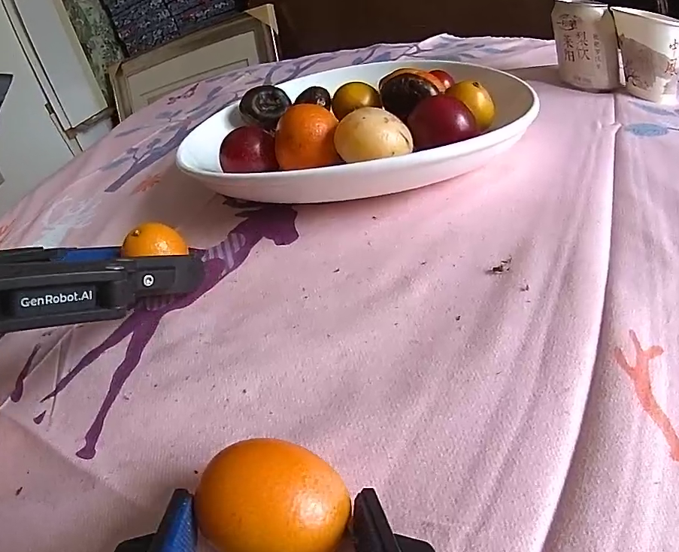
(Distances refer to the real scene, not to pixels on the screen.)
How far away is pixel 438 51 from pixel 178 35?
123.0cm

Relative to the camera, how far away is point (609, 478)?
0.108 m

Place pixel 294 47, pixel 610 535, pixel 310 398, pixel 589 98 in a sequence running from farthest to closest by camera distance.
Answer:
pixel 294 47 > pixel 589 98 > pixel 310 398 > pixel 610 535

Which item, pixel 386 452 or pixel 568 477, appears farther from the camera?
pixel 386 452

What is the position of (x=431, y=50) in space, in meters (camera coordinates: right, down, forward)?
(0.127, -0.304, 0.559)

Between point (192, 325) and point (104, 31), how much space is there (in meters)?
1.729

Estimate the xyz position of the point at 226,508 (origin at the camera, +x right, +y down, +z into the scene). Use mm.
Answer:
(-27, 56, 100)

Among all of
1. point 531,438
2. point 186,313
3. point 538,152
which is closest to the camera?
point 531,438

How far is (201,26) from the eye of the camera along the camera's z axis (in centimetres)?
137.5

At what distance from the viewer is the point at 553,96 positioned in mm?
367

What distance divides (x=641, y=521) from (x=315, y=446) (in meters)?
0.104

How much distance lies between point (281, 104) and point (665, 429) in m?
0.355

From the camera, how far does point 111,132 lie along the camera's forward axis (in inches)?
24.39

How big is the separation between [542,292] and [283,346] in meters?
0.107

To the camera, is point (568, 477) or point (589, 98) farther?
point (589, 98)

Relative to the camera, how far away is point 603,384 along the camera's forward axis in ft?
0.439

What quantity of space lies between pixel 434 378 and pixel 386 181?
111mm

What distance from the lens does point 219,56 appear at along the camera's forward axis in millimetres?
1277

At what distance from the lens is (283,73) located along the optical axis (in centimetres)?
61.5

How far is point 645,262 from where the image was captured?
0.575ft

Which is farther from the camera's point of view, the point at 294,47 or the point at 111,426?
the point at 294,47

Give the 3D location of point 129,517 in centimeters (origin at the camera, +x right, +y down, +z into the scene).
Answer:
(-6.9, 7.8, 12.6)

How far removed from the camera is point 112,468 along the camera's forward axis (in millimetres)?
146
